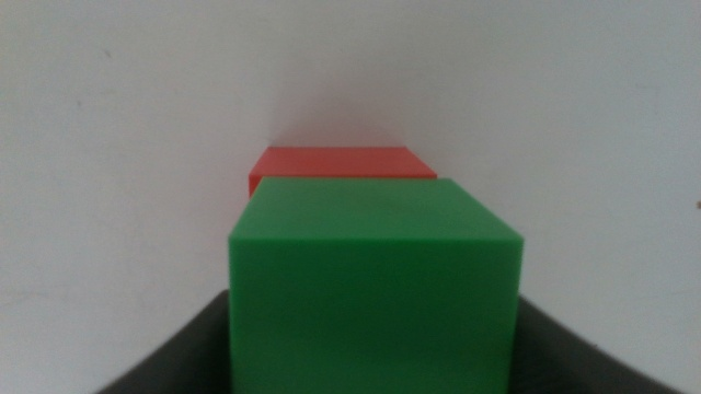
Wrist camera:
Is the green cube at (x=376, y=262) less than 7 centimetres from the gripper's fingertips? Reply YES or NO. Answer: YES
